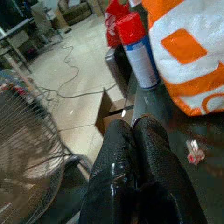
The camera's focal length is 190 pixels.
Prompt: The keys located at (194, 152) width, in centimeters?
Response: 2.3

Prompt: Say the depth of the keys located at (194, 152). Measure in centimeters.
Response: 32.1

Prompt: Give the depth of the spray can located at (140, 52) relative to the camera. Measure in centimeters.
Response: 44.6

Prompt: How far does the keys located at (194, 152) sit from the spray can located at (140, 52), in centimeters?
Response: 25.6

